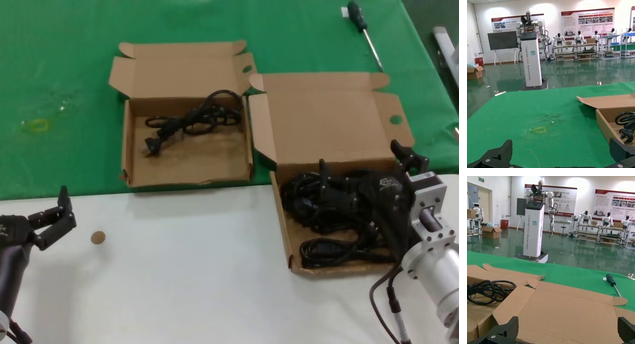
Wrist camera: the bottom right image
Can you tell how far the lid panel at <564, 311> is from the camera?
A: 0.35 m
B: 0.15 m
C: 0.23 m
A
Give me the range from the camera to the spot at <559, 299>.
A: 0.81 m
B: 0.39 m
B
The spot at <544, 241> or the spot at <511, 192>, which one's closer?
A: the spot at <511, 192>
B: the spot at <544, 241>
B
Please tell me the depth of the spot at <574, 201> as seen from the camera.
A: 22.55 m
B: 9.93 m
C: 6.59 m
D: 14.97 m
C
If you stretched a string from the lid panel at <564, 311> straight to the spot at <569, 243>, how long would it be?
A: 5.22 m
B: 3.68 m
A
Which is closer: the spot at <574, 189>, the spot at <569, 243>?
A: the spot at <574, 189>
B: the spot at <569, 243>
B
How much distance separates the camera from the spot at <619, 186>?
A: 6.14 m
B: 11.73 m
A
